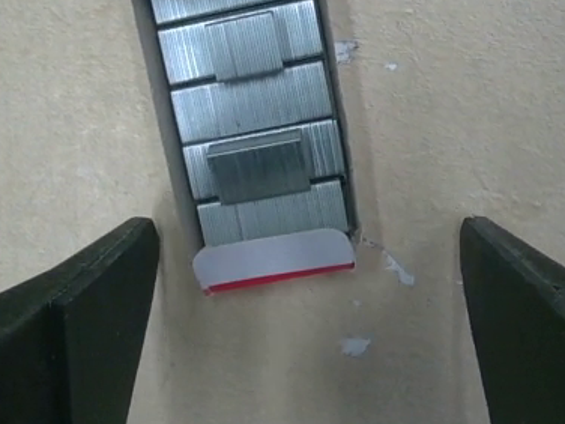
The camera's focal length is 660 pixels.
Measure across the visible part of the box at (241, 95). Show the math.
True span ≈ 4.0 cm
Endpoints: (156, 111), (335, 78)
Span in the image = √((335 - 156)² + (111 - 78)²) = 182 px
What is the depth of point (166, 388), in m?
0.163
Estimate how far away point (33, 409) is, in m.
0.085
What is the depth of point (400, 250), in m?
0.155
